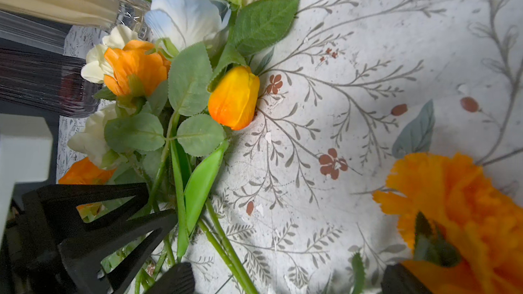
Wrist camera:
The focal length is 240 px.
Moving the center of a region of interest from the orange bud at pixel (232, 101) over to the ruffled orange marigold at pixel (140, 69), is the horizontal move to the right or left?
left

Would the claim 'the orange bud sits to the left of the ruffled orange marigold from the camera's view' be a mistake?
yes

